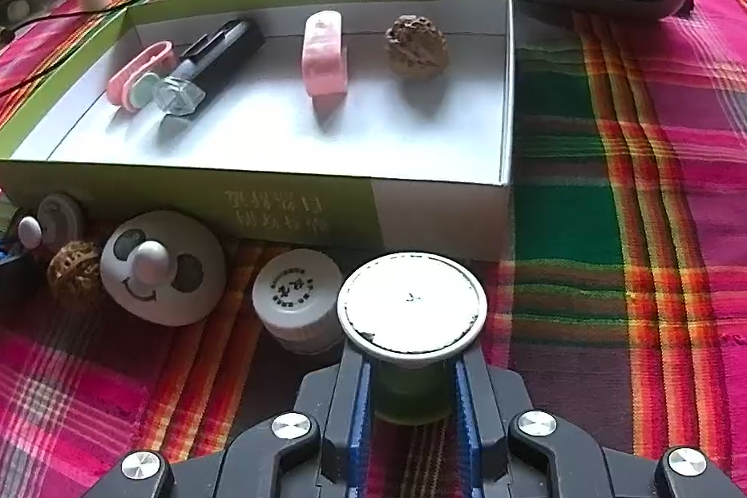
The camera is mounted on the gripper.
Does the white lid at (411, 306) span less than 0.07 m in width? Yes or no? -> Yes.
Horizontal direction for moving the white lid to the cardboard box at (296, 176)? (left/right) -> Left.
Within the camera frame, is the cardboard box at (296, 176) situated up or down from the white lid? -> Up.
